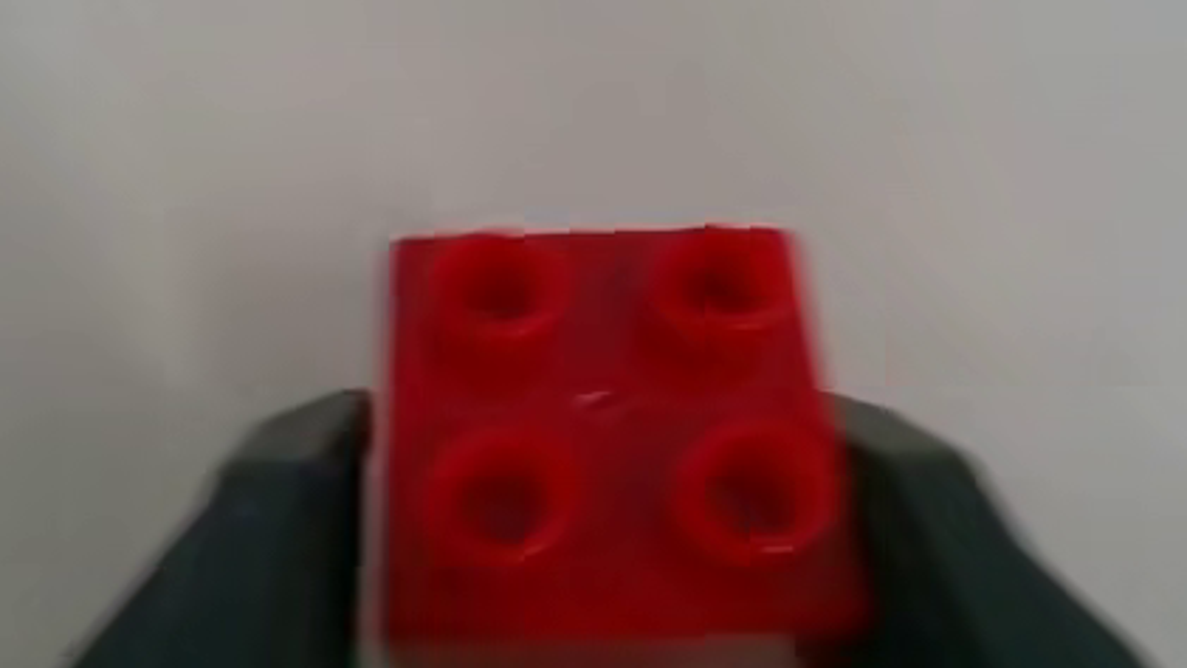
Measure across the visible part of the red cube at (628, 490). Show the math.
Real size ≈ 3.2 cm
Edges: (384, 497), (846, 485)
Size in the image = √((846 - 384)² + (497 - 485)²) = 462 px
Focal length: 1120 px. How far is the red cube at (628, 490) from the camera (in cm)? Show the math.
Distance = focal length · real size / size in the image = 1120 · 3.2 / 462 = 7.8 cm
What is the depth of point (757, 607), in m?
0.073
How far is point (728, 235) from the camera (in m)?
0.085
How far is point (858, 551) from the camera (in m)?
0.077
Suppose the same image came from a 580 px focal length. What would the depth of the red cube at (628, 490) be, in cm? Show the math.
Distance = focal length · real size / size in the image = 580 · 3.2 / 462 = 4.0 cm
